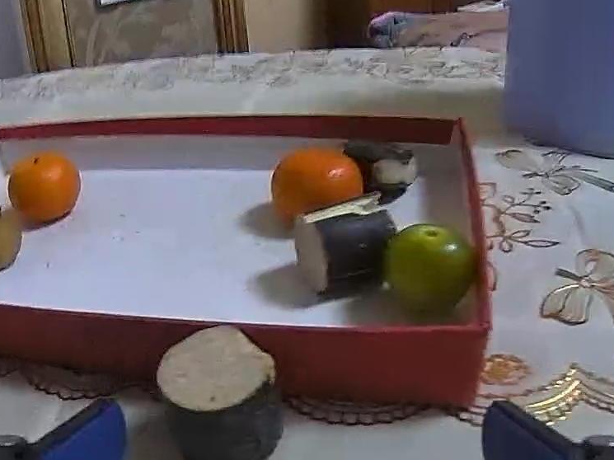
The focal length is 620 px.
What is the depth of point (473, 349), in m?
0.18
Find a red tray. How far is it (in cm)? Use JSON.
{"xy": [172, 242], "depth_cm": 29.7}
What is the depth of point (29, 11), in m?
0.87
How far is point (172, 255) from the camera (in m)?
0.29
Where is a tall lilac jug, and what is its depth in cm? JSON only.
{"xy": [611, 49], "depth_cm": 34.0}
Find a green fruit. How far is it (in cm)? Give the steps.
Position in the image: (428, 260)
Edges: (392, 239), (463, 296)
Size in pixels = √((463 − 392)² + (296 − 239)²) = 91 px
Actual size ≈ 3.3 cm
Depth = focal length × actual size / size in pixels = 620 × 3.3 / 91 = 22.5 cm
